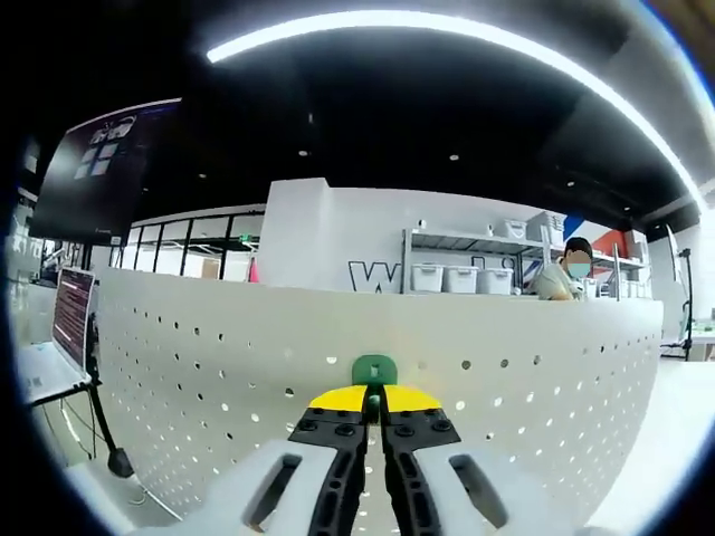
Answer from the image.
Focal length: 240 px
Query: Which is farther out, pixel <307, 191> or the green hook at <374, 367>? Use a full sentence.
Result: Between pixel <307, 191> and the green hook at <374, 367>, the object deeper in the scene is pixel <307, 191>.
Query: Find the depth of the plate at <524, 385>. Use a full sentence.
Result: Measured from the camera, the plate at <524, 385> is 0.11 meters away.
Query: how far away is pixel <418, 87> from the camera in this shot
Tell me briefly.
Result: The camera depth at pixel <418, 87> is 1.48 meters.
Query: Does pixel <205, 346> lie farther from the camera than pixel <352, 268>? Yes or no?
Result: no
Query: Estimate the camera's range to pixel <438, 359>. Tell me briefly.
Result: The picture puts pixel <438, 359> at a depth of 0.12 meters.
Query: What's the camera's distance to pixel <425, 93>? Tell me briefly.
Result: Along the camera's viewing axis, pixel <425, 93> is 1.52 meters out.
